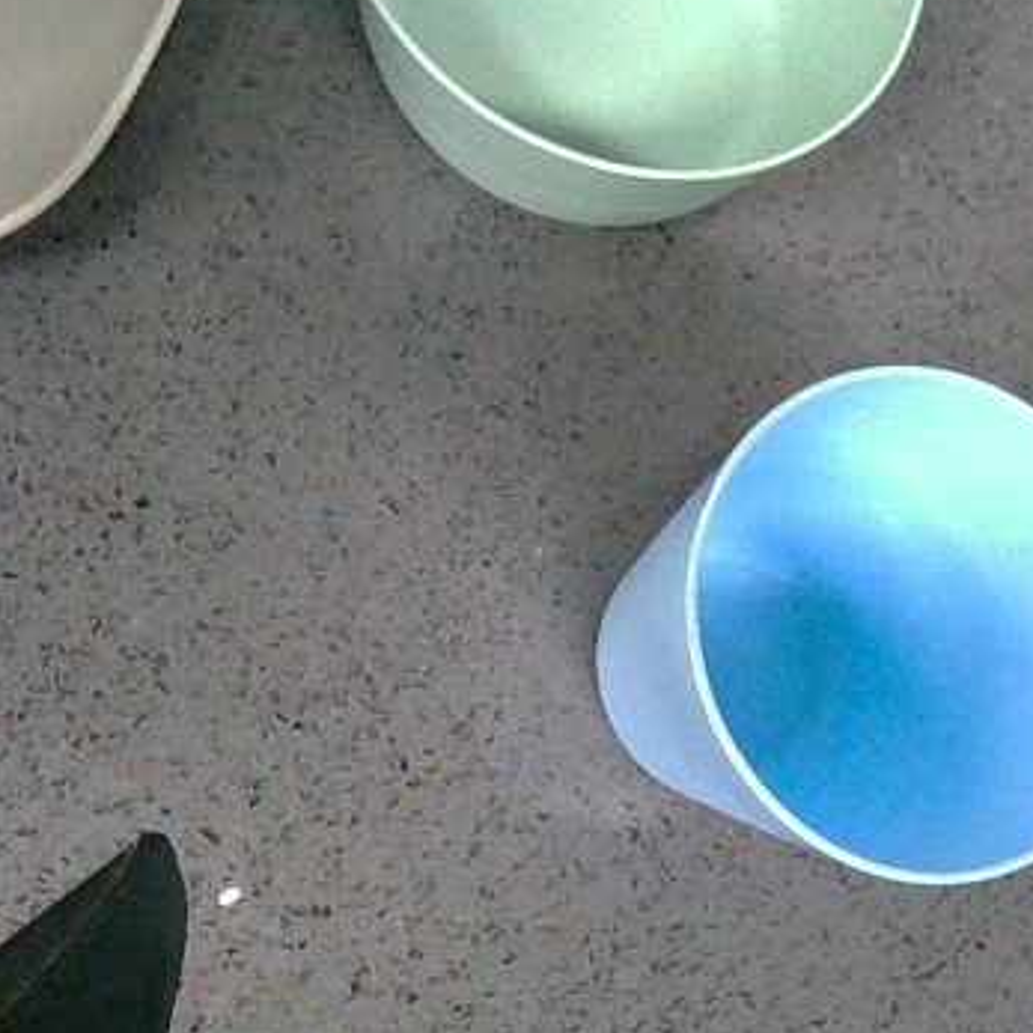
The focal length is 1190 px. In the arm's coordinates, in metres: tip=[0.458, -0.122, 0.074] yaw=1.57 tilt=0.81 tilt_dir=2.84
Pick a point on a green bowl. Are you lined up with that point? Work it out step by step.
Green bowl: pixel (635, 40)
Where the gripper would land if lowered straight down: (358, 907)
Error right in the picture: about 0.048 m
Error up in the picture: about 0.192 m
Picture right, in the arm's axes = (cos(yaw), sin(yaw)) = (cos(1.57), sin(1.57)) = (0.001, 1.000)
Picture up, in the arm's axes = (-sin(yaw), cos(yaw)) = (-1.000, 0.001)
Move = error right * picture right + error up * picture up = 0.048 * (0.001, 1.000) + 0.192 * (-1.000, 0.001) = (-0.192, 0.048) m
Goal = tip + move = (0.458, -0.122) + (-0.192, 0.048) = (0.266, -0.074) m
Length of the move = sqrt((-0.192)^2 + 0.048^2) = 0.198 m
Lined up (within 0.02 m)? 0.198 >= 0.02, so no
